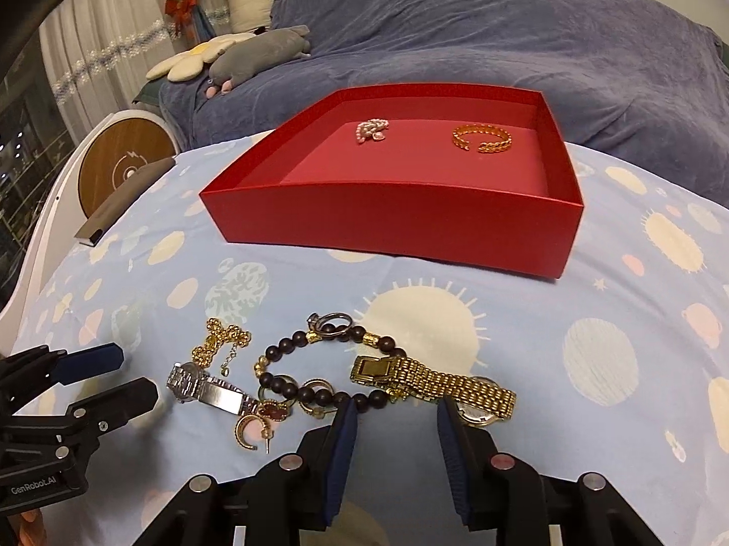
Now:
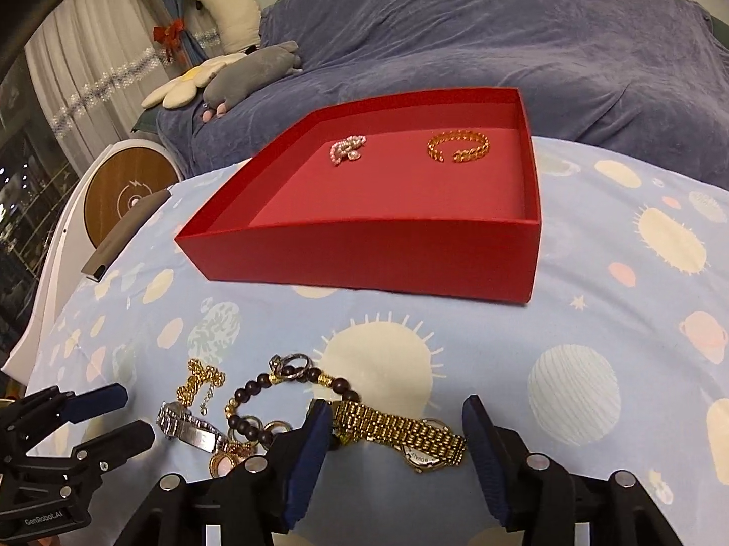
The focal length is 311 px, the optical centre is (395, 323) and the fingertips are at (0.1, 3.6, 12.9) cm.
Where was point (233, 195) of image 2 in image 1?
[259, 158]
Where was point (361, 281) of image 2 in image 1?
[401, 247]
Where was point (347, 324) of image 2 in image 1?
[389, 287]
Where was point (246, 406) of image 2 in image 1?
[277, 366]
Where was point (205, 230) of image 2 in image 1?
[234, 186]
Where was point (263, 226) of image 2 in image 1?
[299, 183]
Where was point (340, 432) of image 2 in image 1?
[390, 388]
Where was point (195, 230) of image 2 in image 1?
[221, 186]
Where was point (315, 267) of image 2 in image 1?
[351, 231]
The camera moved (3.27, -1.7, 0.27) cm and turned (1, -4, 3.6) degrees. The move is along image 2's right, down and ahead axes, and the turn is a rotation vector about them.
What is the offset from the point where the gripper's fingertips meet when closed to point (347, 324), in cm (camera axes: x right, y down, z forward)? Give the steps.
In image 1: (389, 287)
Lens distortion: small
With the camera's turn undone = (389, 287) rotated by (-1, 4, -3.6) degrees = (409, 292)
Parallax in x = 409 - 347 = 62 px
Pixels from centre = 409 - 395 = 14 px
Depth = (focal length * move right - pixels from centre * move ahead) / parallax = (311 * 3.27 - 14 * 0.27) / 62 = (1016.97 - 3.78) / 62 = 1013.19 / 62 = 16.3 cm
Right of the camera = (x - centre x) * depth / focal length = (347 - 395) * 16.3 / 311 = -2.5 cm
Down from the camera = (y - centre y) * depth / focal length = (324 - 323) * 16.3 / 311 = 0.1 cm
From the fingertips = (right, down, depth) - fingertips = (-2.5, 0.1, 16.3) - (0.1, 3.6, 12.9) = (-2.6, -3.5, 3.4) cm
Between the fingers? no
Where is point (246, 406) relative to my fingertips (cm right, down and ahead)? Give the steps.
In image 1: (277, 366)
Lens distortion: too large to triangulate
Depth by eye: about 14.8 cm
Right of the camera: about -7.9 cm
Down from the camera: about 4.5 cm
From the fingertips = (right, down, depth) - fingertips = (-7.9, 4.5, 14.8) - (0.1, 3.6, 12.9) = (-8.0, 0.9, 1.9) cm
Between the fingers? no
